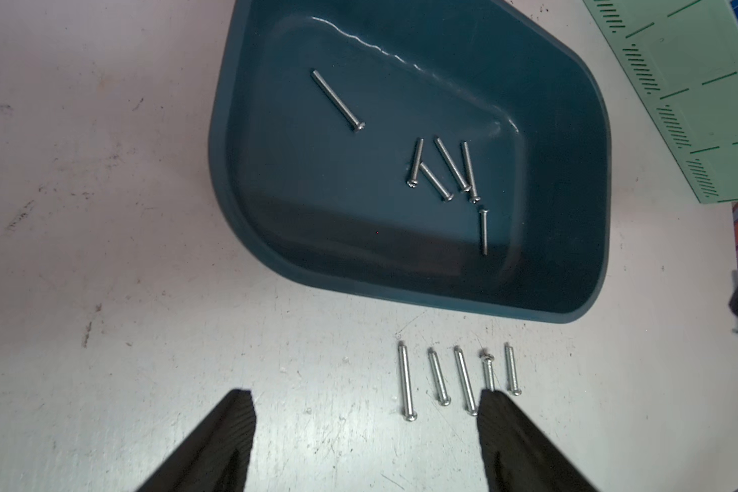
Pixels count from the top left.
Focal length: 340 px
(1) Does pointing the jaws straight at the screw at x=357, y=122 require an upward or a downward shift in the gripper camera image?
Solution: up
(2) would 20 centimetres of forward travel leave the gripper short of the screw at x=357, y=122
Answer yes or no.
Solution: no
